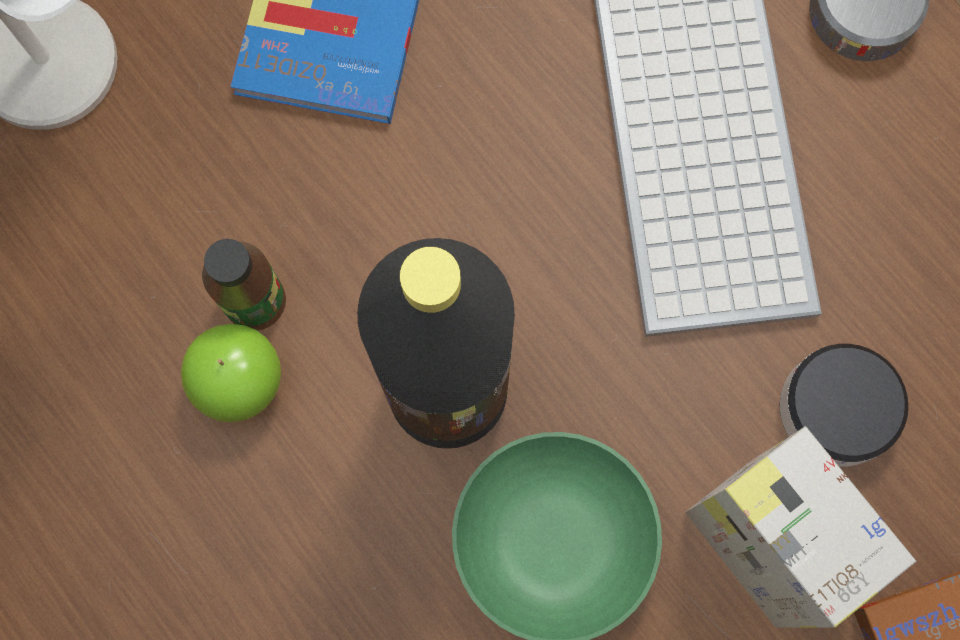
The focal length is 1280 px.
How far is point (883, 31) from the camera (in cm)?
96.7
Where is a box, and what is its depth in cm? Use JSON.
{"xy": [800, 536], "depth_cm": 75.7}
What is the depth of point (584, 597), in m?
0.90
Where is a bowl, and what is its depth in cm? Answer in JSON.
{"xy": [556, 537], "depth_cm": 91.0}
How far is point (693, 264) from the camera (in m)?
0.94
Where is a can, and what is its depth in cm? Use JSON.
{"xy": [846, 402], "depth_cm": 90.1}
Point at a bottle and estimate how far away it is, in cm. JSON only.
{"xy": [439, 339], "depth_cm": 67.1}
